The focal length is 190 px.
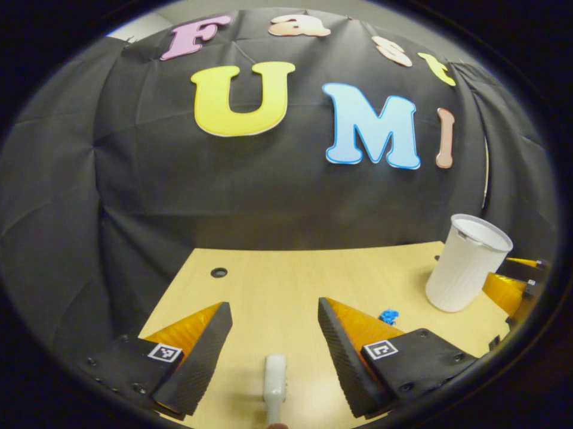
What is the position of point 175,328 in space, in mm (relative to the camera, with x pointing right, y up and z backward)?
(-70, -84, -87)

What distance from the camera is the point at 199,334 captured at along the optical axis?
0.09 metres

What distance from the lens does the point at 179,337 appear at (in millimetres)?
78

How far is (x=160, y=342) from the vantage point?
68 mm

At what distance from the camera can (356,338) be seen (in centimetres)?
8.5

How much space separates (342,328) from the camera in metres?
0.10

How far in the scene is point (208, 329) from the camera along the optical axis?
0.10 metres

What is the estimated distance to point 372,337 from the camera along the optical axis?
83 mm

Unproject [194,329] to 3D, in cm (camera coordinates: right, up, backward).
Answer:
(-5.7, -8.4, -9.0)

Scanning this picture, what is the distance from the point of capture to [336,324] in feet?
0.34

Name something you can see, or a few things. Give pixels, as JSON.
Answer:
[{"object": "tabletop", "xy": [273, 286]}, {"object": "white broom handle", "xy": [275, 381]}]
